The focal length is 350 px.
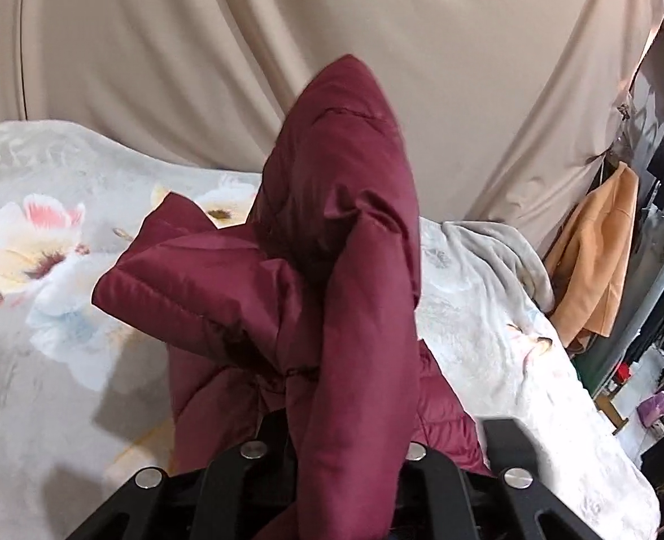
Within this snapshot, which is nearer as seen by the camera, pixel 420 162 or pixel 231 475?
pixel 231 475

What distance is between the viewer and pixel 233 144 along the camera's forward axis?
554 millimetres

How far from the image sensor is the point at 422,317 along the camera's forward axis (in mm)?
550

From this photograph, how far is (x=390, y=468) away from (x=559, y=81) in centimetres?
87.0

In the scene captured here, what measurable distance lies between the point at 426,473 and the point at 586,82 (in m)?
0.935

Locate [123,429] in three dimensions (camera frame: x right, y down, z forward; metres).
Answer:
(-0.173, 0.128, 0.227)

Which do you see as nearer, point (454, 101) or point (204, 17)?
point (204, 17)

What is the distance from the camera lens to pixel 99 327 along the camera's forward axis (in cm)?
30.1

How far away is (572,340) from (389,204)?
1055 millimetres

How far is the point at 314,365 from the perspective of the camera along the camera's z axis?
85 mm

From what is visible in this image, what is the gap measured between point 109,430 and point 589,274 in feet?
3.309

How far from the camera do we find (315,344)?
3.47 inches

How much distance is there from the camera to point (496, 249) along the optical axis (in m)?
0.732

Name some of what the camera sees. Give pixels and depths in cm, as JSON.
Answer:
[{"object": "beige curtain", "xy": [222, 28], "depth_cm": 39.7}]

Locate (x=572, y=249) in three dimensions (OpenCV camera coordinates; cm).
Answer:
(64.4, -6.5, 77.6)

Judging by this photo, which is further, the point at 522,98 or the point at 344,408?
the point at 522,98

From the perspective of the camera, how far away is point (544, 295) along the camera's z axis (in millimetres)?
780

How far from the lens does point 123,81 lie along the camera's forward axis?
411 mm
